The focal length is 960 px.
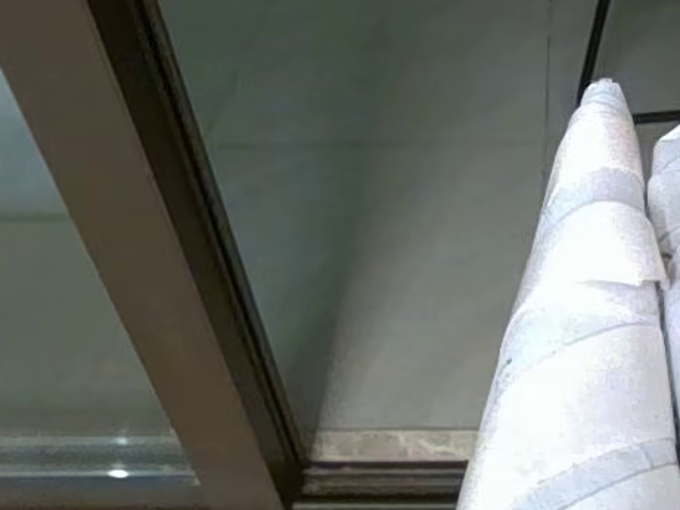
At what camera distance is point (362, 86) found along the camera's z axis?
5.826 ft

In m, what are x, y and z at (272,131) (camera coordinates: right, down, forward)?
(-0.109, -0.214, 1.725)

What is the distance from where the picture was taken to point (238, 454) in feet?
3.505

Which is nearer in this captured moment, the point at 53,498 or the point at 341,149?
the point at 53,498

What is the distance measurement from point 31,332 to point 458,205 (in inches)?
24.84

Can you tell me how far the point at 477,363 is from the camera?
129.5cm

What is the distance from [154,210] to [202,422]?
29.2cm

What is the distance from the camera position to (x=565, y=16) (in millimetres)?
1839

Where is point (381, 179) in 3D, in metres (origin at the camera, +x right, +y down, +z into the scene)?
(0.072, -0.124, 1.593)

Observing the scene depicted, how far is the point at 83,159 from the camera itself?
0.802 meters

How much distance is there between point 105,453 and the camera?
118.0 centimetres

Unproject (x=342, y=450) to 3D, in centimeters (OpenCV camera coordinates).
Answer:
(0.9, 25.0, 125.5)

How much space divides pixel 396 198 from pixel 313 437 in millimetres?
443

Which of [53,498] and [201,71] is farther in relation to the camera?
[201,71]

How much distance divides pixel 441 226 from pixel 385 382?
0.974 feet

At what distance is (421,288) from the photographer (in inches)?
55.63

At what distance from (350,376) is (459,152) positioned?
0.472 m

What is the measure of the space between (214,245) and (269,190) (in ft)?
2.331

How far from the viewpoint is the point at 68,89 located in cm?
75.6

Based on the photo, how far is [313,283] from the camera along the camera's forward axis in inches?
57.51
